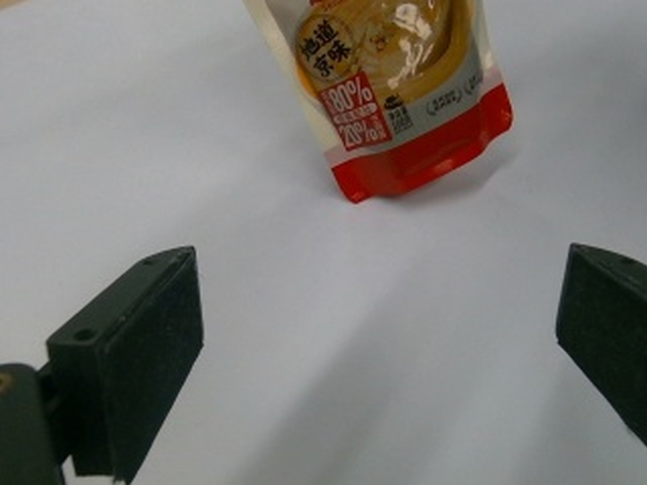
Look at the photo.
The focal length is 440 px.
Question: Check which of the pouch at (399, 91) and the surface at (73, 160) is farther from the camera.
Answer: surface at (73, 160)

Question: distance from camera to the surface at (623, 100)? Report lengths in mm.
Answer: 248

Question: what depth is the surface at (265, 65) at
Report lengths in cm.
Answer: 28.2

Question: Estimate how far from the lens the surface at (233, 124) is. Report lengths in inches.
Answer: 9.7

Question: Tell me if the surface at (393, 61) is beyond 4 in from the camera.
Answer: yes

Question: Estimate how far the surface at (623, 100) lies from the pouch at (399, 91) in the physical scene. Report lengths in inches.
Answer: 6.6

